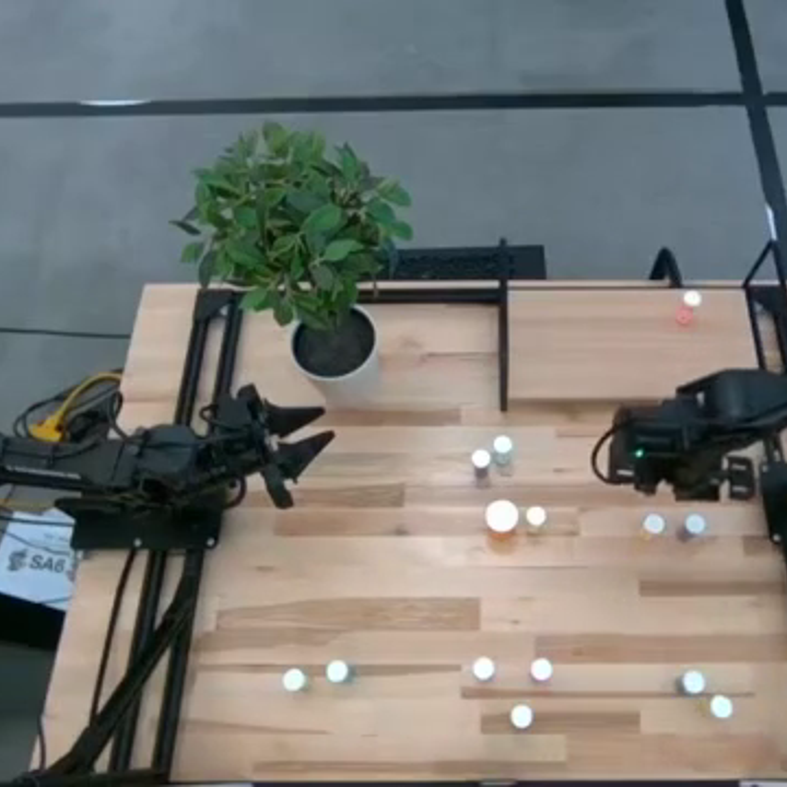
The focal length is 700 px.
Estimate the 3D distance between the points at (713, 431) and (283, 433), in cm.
55.3
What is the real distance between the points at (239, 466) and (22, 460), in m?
0.257
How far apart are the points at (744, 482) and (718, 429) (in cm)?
17.9
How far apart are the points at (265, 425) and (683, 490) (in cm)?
56.0
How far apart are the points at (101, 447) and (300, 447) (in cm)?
24.2
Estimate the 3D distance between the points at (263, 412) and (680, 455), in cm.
53.4
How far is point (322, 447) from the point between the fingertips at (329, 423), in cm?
3.6
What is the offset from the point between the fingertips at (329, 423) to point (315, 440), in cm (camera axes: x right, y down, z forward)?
-1.0, 2.1, -3.2
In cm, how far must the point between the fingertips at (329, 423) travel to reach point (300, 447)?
5.7
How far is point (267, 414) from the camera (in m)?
0.917
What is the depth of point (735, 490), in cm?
85.3
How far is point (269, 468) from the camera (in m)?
0.836
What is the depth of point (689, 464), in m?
0.806
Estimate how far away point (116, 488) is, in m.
0.848
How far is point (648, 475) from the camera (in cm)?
86.5
